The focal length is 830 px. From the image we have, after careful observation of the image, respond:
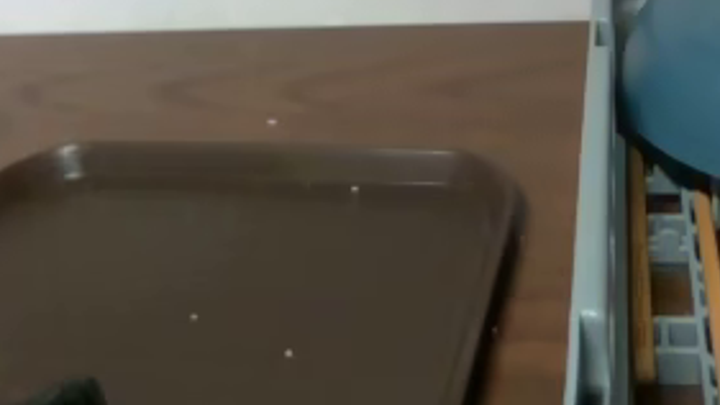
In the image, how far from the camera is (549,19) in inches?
22.78

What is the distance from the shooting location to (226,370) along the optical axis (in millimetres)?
354

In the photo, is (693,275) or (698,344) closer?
(698,344)

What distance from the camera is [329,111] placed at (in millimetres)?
526

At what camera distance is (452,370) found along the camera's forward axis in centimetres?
32.3

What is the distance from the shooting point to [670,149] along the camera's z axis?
0.339 metres

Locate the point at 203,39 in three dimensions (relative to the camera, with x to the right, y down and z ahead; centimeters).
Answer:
(-11.6, -12.5, 65.6)

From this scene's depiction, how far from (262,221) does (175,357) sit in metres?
0.093

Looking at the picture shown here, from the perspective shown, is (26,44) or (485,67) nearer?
(485,67)

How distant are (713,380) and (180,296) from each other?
0.772 ft

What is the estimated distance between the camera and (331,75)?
568 mm

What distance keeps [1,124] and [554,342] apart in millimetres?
415

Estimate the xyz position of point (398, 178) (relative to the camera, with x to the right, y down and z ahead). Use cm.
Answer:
(2.2, -1.3, 44.3)

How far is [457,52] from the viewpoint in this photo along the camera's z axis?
0.568 metres

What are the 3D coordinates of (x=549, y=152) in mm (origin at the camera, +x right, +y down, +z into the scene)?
(104, -27, 445)

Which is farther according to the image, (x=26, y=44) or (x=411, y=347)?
(x=26, y=44)

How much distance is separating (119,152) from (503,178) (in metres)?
0.227

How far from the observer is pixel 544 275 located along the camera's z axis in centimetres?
36.5

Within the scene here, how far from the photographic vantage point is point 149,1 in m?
0.676

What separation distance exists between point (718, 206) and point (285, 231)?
20.8 cm

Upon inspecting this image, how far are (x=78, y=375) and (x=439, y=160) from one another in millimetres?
192

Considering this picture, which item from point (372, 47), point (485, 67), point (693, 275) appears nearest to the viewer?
point (693, 275)

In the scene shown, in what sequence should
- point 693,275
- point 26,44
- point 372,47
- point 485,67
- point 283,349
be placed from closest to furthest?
point 693,275 < point 283,349 < point 485,67 < point 372,47 < point 26,44
